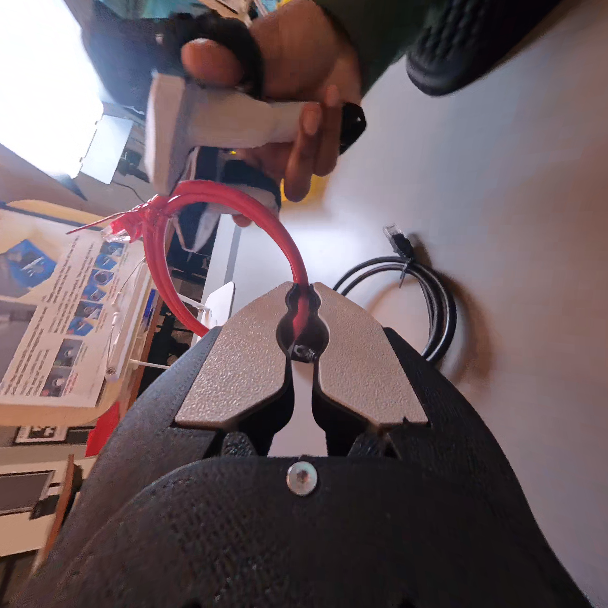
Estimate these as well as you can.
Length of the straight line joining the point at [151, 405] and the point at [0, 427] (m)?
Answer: 2.989 m
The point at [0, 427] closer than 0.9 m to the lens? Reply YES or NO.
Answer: NO
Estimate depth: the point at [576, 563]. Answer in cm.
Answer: 11.2 cm
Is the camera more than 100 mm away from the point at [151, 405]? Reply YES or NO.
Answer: NO
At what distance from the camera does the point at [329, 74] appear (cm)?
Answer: 17.1 cm
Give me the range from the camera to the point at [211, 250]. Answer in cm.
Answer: 223.1 cm
